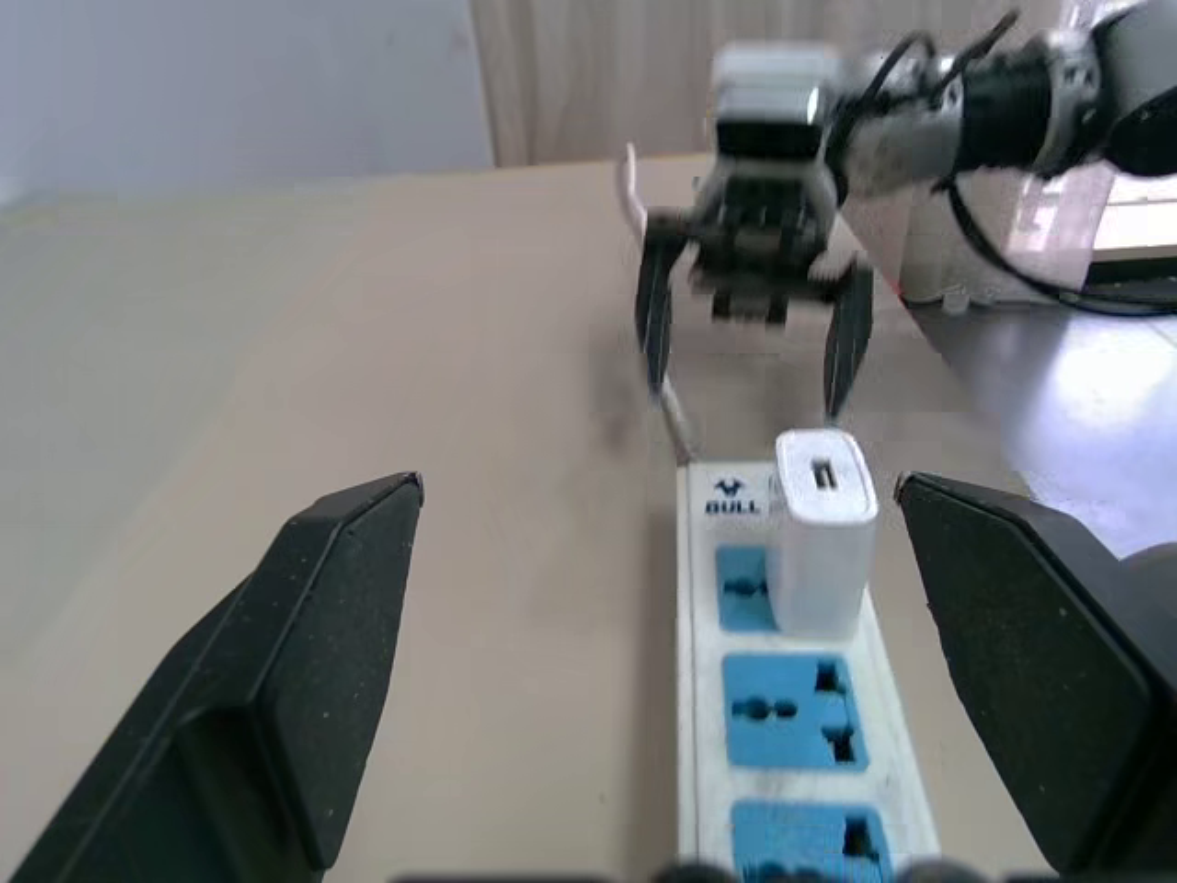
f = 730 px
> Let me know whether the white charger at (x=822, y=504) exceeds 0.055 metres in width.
nope
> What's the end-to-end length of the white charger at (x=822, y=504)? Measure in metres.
Maybe 0.061 metres.
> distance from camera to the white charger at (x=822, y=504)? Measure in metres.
About 0.194 metres.
